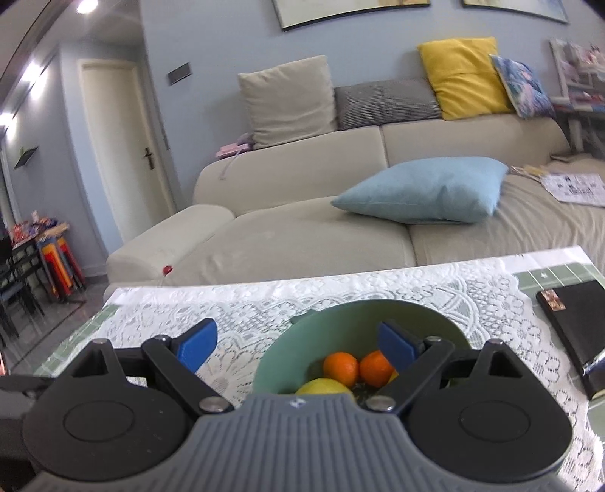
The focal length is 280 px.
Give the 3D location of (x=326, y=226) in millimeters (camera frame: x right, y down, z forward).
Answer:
(78, -77, 778)

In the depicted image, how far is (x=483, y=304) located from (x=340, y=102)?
1.14 meters

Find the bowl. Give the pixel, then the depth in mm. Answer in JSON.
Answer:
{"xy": [378, 307], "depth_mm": 301}

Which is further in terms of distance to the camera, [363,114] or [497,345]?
[363,114]

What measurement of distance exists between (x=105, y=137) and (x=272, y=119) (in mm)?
1911

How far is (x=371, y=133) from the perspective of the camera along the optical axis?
3.721ft

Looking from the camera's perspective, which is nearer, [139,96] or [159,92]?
[159,92]

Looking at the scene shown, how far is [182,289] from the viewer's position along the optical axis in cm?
66.2

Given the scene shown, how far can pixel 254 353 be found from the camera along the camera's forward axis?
39.4 cm

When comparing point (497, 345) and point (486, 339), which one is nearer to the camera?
point (497, 345)

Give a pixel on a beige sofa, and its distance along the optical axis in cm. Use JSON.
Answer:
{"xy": [303, 242], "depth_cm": 72.9}

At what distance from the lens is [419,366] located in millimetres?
72

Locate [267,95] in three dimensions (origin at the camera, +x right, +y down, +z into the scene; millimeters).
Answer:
(-149, -765, 1202)

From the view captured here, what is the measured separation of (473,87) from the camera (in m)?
0.92

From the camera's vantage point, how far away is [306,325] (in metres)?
0.30

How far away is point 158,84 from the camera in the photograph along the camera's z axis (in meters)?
1.40

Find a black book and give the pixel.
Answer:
(579,326)

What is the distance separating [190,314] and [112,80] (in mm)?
2914

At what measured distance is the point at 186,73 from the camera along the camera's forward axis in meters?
1.34

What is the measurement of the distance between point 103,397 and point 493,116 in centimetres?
144.2
